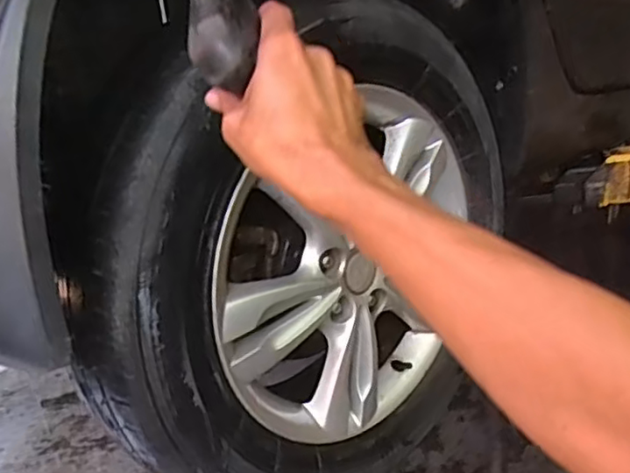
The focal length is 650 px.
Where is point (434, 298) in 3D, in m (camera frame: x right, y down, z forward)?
(0.064, 0.033, 0.341)

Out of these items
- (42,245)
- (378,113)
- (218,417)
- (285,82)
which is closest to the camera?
(285,82)

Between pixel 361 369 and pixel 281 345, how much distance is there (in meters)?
0.167

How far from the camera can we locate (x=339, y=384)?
0.856 meters

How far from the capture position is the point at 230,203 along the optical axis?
26.88 inches

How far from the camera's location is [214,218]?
0.668 m

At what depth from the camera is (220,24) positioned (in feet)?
1.353

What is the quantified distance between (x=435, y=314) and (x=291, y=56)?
0.185m

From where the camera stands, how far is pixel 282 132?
0.398m

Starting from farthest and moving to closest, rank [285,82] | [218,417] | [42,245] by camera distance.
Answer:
[218,417] > [42,245] > [285,82]

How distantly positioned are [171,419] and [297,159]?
0.386 metres

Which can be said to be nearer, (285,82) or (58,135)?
(285,82)

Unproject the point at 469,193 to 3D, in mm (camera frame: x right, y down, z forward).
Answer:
(232, -64, 974)

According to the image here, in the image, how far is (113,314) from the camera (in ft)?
2.040

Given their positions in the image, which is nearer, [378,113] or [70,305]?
[70,305]

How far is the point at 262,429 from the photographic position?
2.496 ft

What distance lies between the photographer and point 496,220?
100.5 centimetres

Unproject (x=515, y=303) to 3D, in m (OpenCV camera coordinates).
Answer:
(0.098, 0.033, 0.309)

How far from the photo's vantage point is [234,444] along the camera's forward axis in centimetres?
71.8

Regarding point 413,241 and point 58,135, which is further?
point 58,135

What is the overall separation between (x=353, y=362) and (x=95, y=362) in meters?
0.348

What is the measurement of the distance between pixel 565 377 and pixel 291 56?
9.86 inches

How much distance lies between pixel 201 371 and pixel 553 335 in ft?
1.505
